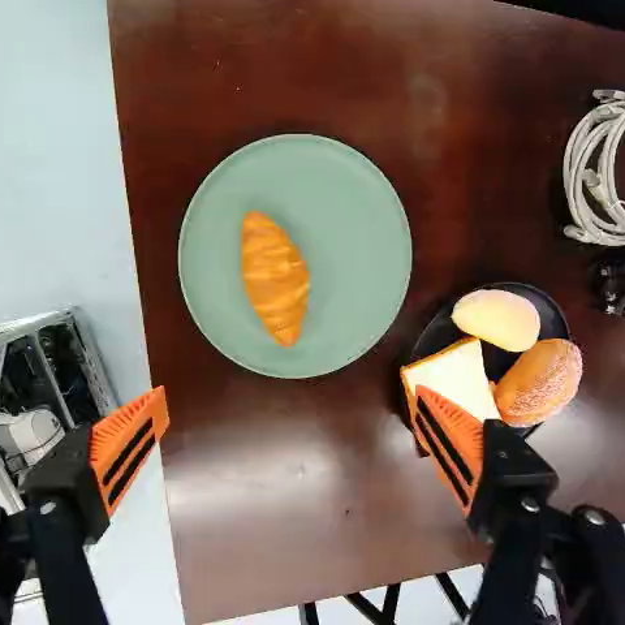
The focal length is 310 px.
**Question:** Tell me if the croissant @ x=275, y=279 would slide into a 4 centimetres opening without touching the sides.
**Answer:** No.

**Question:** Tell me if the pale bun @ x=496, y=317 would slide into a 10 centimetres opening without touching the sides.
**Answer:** Yes.

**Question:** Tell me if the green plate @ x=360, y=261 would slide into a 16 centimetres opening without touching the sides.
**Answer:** No.

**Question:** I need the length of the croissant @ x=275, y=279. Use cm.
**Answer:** It comes to about 11.9 centimetres.

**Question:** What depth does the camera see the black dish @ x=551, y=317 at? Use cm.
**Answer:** Its depth is about 41.8 centimetres.

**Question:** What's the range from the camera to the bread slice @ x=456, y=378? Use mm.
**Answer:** It's 373 millimetres away.

